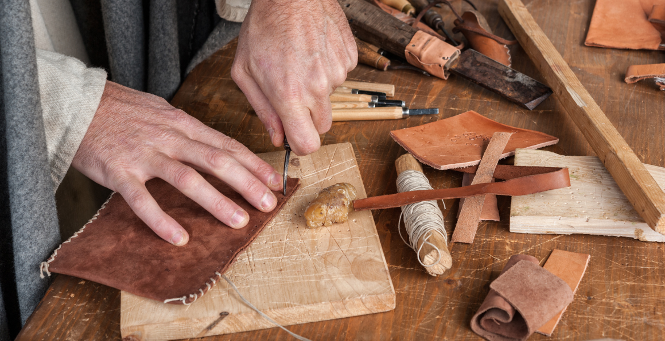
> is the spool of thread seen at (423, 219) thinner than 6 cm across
Yes
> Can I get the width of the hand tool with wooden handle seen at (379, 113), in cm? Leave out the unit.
1.1
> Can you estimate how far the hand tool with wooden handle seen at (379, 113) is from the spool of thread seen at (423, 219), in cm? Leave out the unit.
18.5
